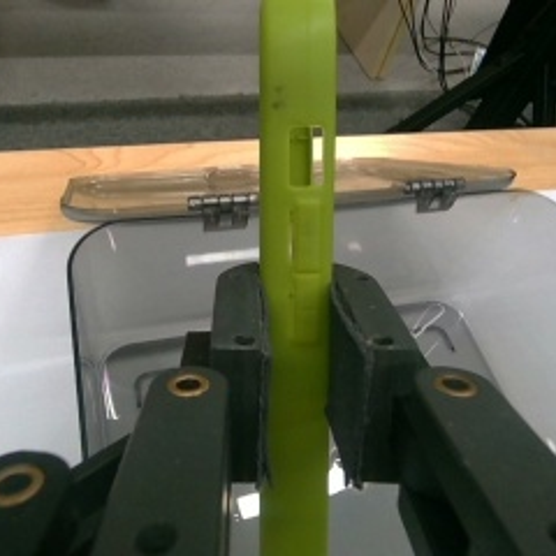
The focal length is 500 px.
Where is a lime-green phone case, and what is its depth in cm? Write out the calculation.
Position in the image: (295, 232)
Edges: (262, 278), (332, 278)
Span in the image = 332 − 262 = 70 px
Physical span ≈ 1.3 cm
Depth = focal length × physical span ÷ span in the image = 500 × 1.3 ÷ 70 = 9.3 cm
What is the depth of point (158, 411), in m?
0.067
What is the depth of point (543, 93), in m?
1.282
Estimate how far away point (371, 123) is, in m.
1.555
